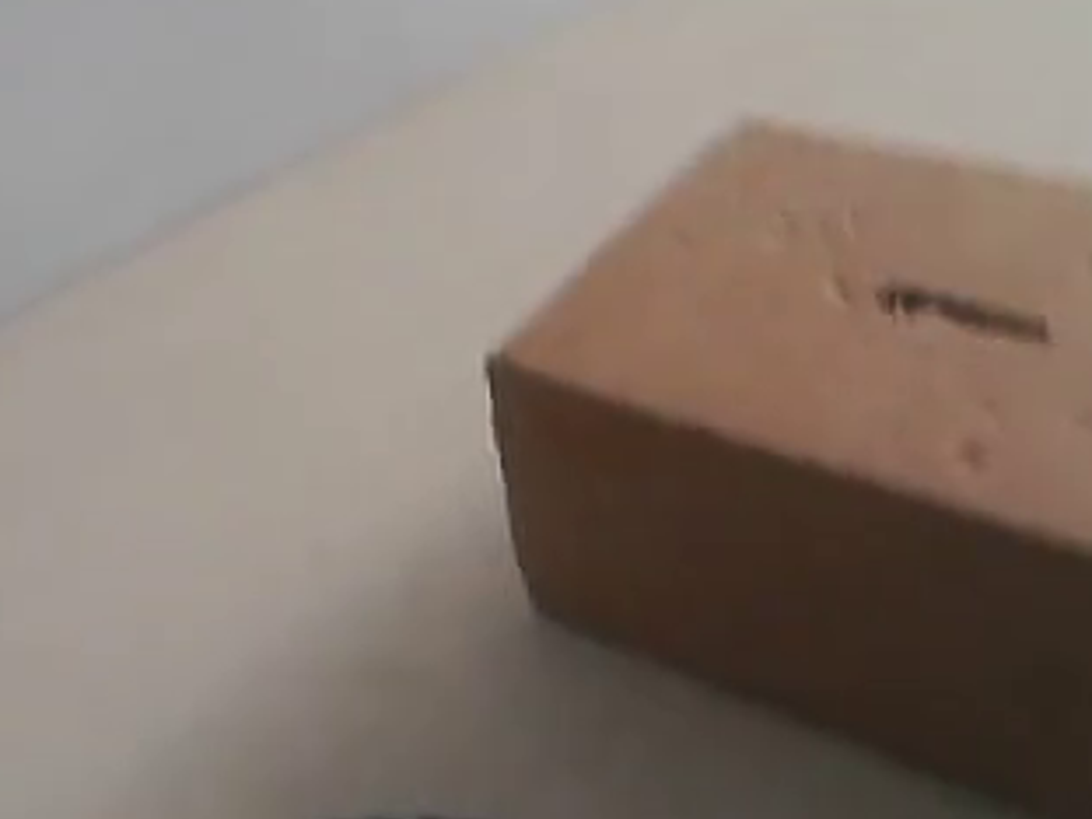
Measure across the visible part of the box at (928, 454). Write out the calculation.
Actual span ≈ 15.5 cm
Edge pixels: (820, 722), (1039, 181)
Span in the image = √((1039 − 820)² + (722 − 181)²) = 584 px
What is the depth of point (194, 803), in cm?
50.1
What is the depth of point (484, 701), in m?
0.505
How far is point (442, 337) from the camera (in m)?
0.644
